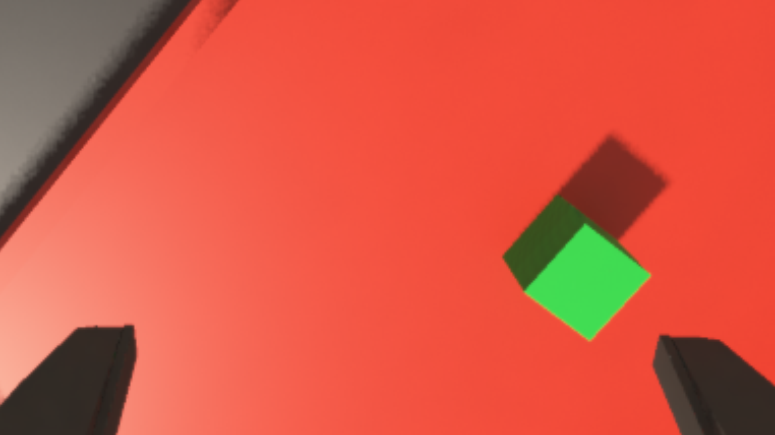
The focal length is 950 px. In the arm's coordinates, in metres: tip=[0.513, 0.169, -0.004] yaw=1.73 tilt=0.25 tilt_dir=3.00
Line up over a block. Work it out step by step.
Block: at (574, 267)
Where the gripper would land: (348, 186)
Error right in the image ≈ 0.044 m
Error up in the image ≈ -0.011 m
Image right, in the arm's axes = (cos(yaw), sin(yaw)) = (cos(1.73), sin(1.73)) = (-0.159, 0.987)
Image up, in the arm's axes = (-sin(yaw), cos(yaw)) = (-0.987, -0.159)
Move = error right * image right + error up * image up = 0.044 * (-0.159, 0.987) + (-0.011) * (-0.987, -0.159) = (0.004, 0.045) m
Goal = tip + move = (0.513, 0.169) + (0.004, 0.045) = (0.517, 0.214) m
Distance to move = sqrt(0.004^2 + 0.045^2) = 0.045 m
Lined up already (within 0.02 m)? 0.045 >= 0.02, so no
